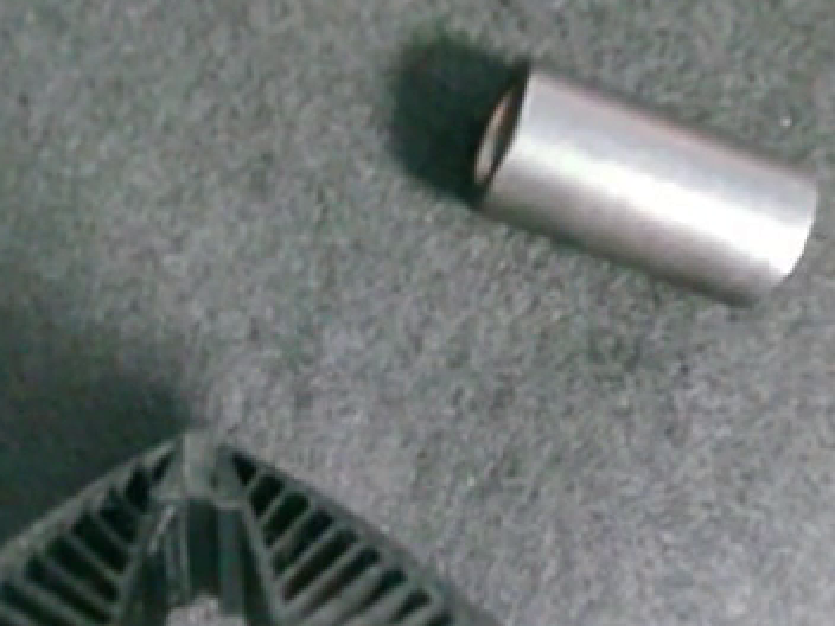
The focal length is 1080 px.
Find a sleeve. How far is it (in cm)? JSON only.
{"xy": [646, 183], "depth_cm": 11.7}
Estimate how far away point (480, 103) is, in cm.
12.8
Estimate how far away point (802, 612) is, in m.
0.132
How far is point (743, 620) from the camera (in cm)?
13.2
